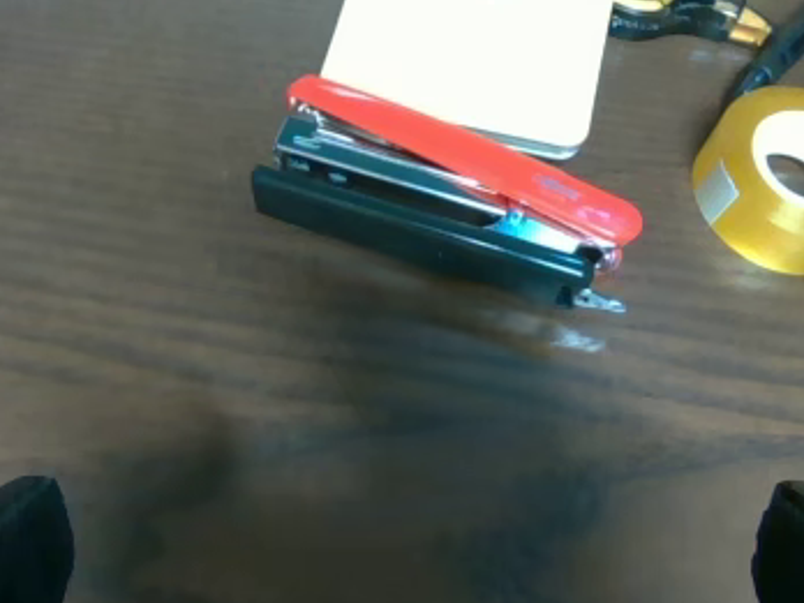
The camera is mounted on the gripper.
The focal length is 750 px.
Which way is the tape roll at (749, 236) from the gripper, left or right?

Right

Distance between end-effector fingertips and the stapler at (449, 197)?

~113 mm

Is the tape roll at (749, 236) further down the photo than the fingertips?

No

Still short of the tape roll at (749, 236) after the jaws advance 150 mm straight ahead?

No

